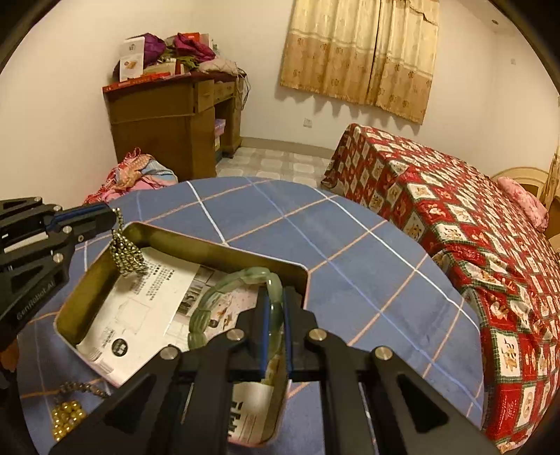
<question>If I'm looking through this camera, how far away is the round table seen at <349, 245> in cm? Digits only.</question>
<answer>27.7</answer>
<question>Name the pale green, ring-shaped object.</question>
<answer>It is a bangle.</answer>
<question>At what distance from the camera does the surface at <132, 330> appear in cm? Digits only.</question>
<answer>16.0</answer>
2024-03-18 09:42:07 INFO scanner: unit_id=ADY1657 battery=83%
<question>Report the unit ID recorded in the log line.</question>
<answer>The unit ID is ADY1657.</answer>
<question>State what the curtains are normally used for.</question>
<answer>They are normally used to cover a window and block out light.</answer>
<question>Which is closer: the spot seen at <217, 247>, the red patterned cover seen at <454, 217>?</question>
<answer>spot seen at <217, 247></answer>
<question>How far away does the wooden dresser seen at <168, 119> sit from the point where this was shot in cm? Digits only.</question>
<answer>89.1</answer>
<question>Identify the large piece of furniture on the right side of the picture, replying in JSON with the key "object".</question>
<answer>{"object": "bed"}</answer>
